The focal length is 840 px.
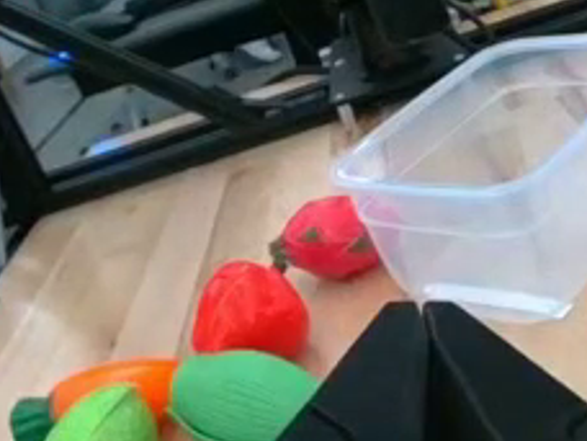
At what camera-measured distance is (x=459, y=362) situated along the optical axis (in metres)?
0.085

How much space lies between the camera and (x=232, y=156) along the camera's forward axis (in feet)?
2.542

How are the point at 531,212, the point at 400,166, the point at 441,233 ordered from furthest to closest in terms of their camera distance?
the point at 400,166 > the point at 441,233 > the point at 531,212

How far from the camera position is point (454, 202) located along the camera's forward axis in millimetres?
374

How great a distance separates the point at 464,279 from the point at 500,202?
0.061 metres

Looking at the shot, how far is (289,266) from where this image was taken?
1.690 ft

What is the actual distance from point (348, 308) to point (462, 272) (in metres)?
0.074

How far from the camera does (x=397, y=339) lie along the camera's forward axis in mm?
91

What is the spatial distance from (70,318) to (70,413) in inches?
8.24

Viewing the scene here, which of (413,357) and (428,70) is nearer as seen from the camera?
(413,357)

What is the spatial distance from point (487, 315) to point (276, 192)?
27.8 centimetres

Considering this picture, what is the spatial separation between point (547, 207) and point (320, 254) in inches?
5.93

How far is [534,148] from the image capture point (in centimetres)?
51.4

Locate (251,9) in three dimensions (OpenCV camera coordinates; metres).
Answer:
(-0.056, -0.290, 1.128)

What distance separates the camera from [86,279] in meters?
0.642

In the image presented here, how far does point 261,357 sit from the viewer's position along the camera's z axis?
0.365m

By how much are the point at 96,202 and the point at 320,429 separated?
29.55 inches

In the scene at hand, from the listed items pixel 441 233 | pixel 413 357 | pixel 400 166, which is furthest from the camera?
pixel 400 166

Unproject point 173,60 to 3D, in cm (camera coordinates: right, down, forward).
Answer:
(-16.4, -22.4, 115.9)

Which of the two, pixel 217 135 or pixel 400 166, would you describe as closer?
pixel 400 166

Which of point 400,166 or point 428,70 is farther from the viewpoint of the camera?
point 428,70

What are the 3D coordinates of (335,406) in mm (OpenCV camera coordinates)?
(4, 17, 75)

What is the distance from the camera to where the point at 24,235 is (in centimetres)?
79.1
